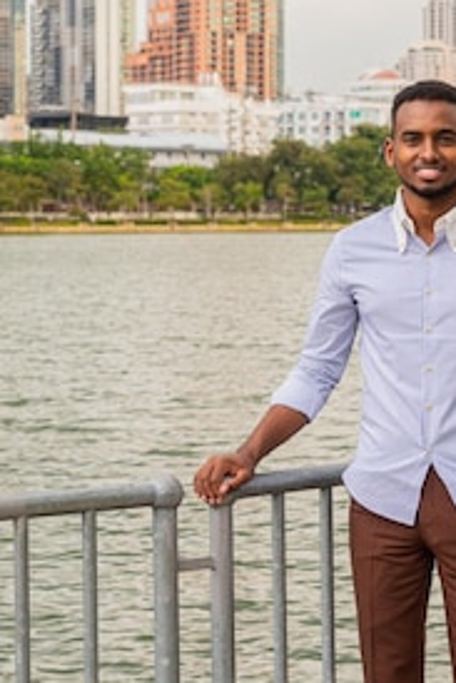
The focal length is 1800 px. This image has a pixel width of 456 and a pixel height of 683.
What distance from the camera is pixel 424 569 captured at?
5071 millimetres

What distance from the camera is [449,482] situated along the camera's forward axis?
488 centimetres

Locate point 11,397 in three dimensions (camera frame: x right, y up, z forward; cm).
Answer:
(-453, -117, 3776)

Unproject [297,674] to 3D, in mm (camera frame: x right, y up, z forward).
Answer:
(507, -2417, 13308)

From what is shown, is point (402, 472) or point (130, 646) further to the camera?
point (130, 646)

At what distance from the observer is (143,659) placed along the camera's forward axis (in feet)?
45.7

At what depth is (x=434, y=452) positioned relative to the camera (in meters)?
4.89

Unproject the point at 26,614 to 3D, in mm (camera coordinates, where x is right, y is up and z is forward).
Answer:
(-560, -756, 5050)

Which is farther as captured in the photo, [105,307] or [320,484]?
[105,307]

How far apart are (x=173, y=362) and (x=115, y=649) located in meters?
31.8

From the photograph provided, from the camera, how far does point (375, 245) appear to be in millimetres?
5023

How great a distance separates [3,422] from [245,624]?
754 inches

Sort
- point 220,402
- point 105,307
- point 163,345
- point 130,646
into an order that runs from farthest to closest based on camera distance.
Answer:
point 105,307 → point 163,345 → point 220,402 → point 130,646

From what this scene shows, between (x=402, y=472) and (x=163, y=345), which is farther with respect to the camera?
(x=163, y=345)

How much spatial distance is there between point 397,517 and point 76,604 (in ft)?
36.7

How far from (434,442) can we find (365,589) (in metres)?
0.51

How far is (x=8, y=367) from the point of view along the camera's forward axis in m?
45.1

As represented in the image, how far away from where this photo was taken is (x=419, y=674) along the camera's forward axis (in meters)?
5.18

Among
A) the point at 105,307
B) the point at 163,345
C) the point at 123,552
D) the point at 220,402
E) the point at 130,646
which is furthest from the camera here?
the point at 105,307

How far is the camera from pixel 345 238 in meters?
5.10

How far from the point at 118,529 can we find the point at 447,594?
14.5 m

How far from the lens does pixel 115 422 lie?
1308 inches

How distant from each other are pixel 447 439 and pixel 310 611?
35.2ft
